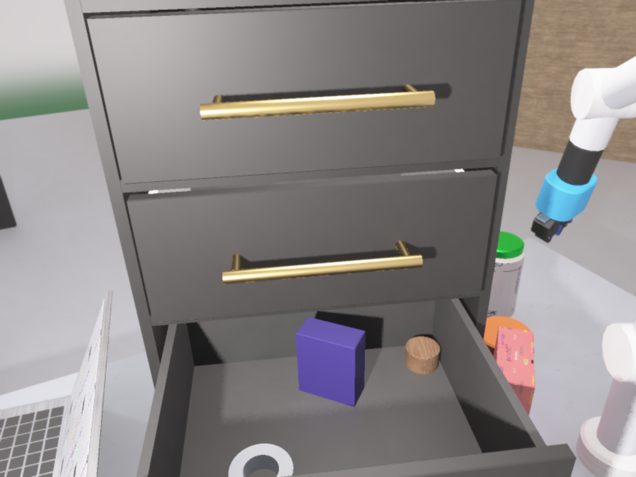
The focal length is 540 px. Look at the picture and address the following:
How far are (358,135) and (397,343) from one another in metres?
0.308

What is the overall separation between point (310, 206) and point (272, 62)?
0.385 ft

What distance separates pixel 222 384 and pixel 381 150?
325mm

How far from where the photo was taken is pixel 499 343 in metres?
0.607

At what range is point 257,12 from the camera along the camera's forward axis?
366 mm

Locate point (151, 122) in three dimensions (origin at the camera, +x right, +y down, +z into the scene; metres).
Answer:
(-0.122, -0.085, 0.393)

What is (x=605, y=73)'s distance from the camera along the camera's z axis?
0.662 meters

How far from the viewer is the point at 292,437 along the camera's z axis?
524mm

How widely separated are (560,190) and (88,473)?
2.187 ft

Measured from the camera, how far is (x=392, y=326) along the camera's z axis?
62.3cm

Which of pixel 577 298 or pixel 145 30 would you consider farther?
pixel 577 298

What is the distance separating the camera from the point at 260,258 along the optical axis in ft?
1.500

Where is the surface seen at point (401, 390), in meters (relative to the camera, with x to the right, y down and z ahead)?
(0.089, 0.164, 0.575)

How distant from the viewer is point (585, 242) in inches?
92.97

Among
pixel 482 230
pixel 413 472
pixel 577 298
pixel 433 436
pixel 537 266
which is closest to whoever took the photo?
pixel 413 472

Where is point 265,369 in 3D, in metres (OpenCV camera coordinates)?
(-0.059, 0.149, 0.611)

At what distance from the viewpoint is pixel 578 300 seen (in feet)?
3.137

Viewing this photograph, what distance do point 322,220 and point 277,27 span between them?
155mm

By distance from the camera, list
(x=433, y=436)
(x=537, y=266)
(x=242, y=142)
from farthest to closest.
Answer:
(x=537, y=266) > (x=433, y=436) > (x=242, y=142)

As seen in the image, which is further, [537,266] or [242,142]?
[537,266]

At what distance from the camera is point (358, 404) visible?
22.04 inches

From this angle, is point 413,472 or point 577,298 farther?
point 577,298

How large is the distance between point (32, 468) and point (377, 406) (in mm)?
441
